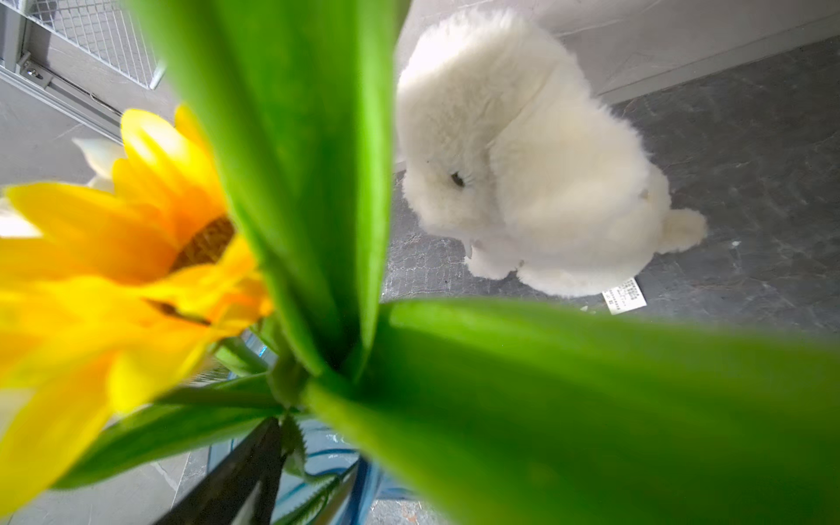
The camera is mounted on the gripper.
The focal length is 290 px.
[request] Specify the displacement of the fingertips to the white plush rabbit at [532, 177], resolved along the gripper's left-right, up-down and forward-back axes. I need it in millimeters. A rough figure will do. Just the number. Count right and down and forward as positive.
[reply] [+56, -61, +72]
